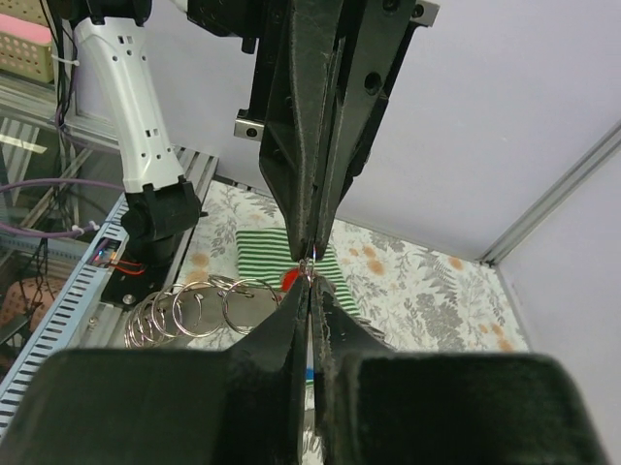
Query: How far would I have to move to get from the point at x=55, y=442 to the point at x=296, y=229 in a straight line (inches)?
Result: Straight line: 5.2 in.
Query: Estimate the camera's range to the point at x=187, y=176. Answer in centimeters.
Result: About 74.6 cm from the camera.
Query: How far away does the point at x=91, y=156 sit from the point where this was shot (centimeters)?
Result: Around 70.8 cm.
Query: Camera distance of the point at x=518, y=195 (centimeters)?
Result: 86.2 cm from the camera.
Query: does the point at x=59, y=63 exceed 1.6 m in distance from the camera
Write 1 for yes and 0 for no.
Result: 0
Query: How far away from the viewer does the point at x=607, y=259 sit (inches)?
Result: Depth: 27.9 in.
